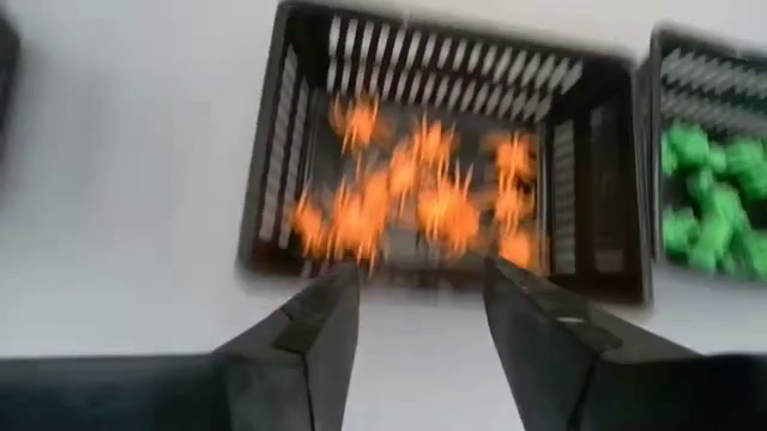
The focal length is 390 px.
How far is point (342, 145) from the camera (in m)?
0.20
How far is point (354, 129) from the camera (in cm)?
20.0
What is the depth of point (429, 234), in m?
0.19
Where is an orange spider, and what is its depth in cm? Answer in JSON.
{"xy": [355, 123], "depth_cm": 20.1}
